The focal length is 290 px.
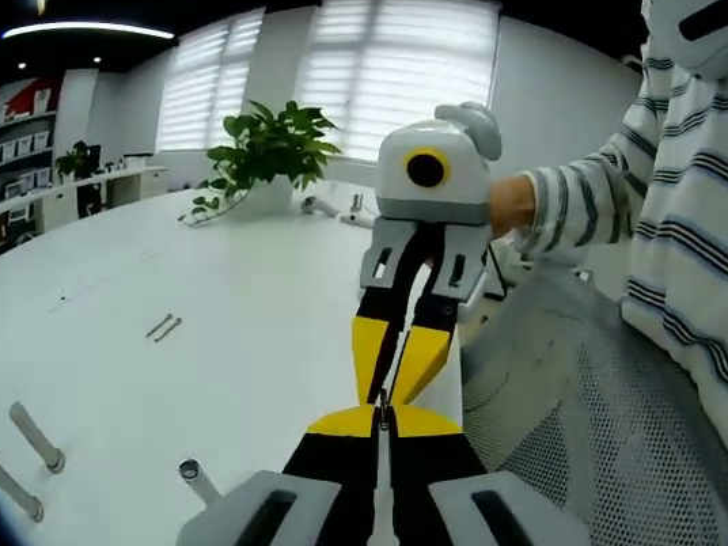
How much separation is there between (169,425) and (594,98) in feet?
9.763

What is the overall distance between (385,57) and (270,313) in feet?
8.486

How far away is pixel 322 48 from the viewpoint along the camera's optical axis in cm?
212.0

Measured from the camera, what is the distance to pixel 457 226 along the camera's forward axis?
0.186 metres

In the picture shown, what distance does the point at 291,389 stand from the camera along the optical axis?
9.96 inches

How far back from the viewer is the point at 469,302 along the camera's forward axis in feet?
0.495

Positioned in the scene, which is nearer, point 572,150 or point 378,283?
point 378,283

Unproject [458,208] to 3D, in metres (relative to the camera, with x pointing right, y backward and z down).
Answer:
(0.059, -0.173, -0.041)

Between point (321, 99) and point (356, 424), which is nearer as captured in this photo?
point (356, 424)

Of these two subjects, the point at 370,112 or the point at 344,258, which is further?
the point at 370,112

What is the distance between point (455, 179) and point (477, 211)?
26 millimetres

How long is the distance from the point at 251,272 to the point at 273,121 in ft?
1.828

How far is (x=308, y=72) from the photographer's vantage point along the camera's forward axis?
7.351 feet

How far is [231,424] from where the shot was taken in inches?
7.87

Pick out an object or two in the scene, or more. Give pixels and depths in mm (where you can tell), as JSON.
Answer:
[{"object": "mesh chair", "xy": [577, 397]}, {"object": "plant", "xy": [265, 152], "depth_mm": 740}]

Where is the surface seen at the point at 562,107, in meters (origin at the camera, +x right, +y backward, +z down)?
(1.613, -1.664, -1.388)

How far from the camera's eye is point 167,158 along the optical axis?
3.034 metres

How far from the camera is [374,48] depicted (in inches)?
79.44
